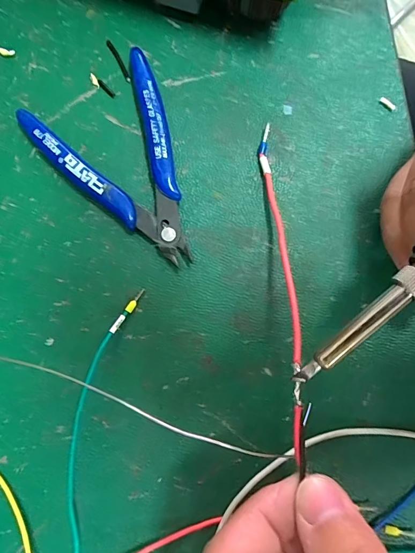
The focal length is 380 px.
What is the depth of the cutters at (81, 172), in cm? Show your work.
Edge pixels: (17, 112), (190, 261)
Real size ≈ 12.3 cm
Size in pixels = √((190 - 17)² + (261 - 112)²) = 228 px
Distance = focal length × real size / size in pixels = 380 × 12.3 / 228 = 20.5 cm
